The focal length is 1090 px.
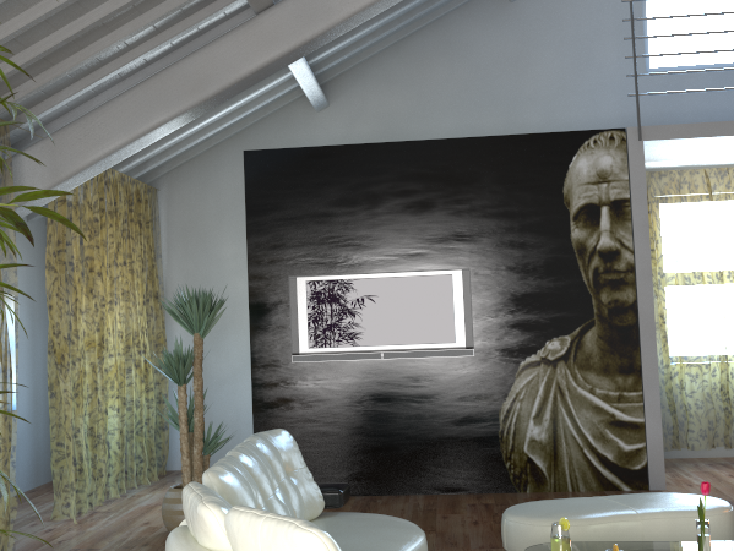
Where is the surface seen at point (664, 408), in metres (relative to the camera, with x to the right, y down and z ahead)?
(3.77, 1.68, 14.08)

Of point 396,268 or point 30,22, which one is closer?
point 30,22

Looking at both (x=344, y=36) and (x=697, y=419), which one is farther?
(x=697, y=419)

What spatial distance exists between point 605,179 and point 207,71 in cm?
310

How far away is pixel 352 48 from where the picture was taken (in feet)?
30.6

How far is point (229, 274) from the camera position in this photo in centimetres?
985

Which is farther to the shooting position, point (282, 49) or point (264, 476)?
point (282, 49)

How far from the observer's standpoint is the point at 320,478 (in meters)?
8.05

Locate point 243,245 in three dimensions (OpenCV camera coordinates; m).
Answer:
(-1.13, -0.27, 9.85)

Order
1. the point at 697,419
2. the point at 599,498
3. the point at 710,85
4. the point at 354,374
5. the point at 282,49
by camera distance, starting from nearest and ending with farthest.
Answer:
the point at 599,498 → the point at 282,49 → the point at 354,374 → the point at 710,85 → the point at 697,419

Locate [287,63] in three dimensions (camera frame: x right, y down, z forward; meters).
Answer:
(-0.50, -1.34, 6.78)

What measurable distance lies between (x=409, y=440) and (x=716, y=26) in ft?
15.6

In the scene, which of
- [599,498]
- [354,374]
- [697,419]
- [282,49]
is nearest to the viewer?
[599,498]

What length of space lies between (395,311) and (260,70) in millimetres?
2233

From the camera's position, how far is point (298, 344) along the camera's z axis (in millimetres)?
8046

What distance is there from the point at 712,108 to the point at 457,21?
2354mm

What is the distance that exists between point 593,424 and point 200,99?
3654 mm

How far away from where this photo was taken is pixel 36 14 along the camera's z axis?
555 cm

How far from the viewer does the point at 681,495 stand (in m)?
5.45

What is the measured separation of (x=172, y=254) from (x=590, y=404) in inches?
160

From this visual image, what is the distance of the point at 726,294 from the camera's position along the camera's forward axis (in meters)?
14.5

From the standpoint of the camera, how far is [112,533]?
6872 mm

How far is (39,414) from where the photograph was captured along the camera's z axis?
917cm
